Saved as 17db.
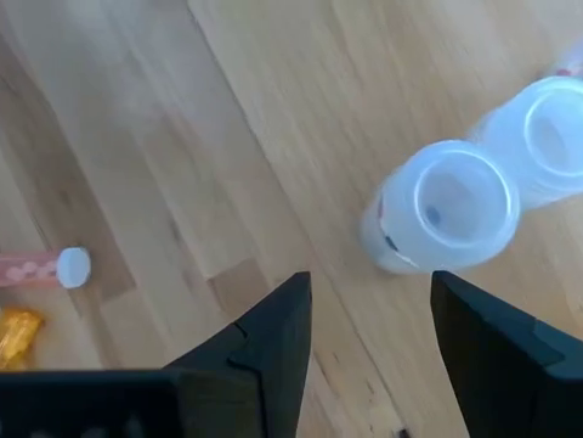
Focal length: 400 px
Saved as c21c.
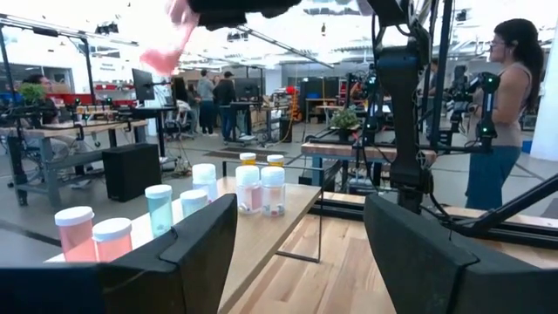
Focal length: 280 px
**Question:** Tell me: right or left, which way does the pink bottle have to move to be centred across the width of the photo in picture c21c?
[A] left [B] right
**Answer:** [B]

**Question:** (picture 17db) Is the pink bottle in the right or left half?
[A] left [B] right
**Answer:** [A]

